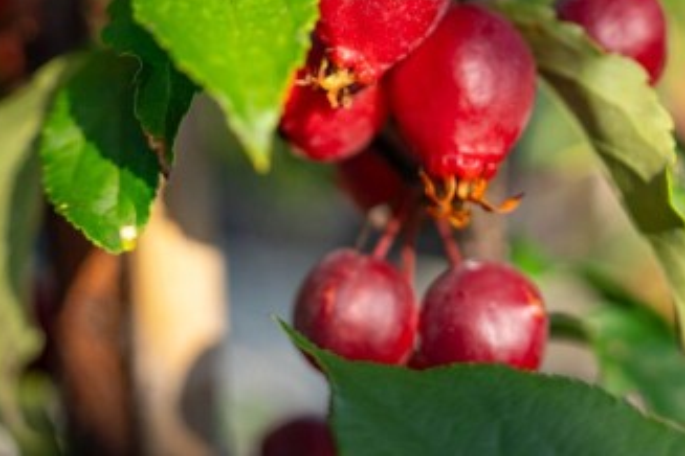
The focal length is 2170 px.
Q1. Going by depth from the camera, is the spot at column 112, row 321 the nearer one relative to the sunlit leaf seen at column 625, row 151?
A1. Nope.

Q2. From this vantage point, how far off is the red crabapple seen at column 463, row 105? (in centimeters)
A2. 32.0 cm.

Q3. Can you tell if the spot at column 116, row 82 is more than 20 cm away from the camera?
A3. Yep.

Q4. Judge whether the spot at column 413, row 76 lies more than 19 cm away from the camera.
A4. Yep.

Q5. Give the depth of the spot at column 679, row 262 relative to the camera. (in centimeters)
A5. 33.2 cm.

Q6. I want to know how far the sunlit leaf seen at column 625, row 151 is from the red crabapple seen at column 463, row 105. (in centimeters)
A6. 2.9 cm.

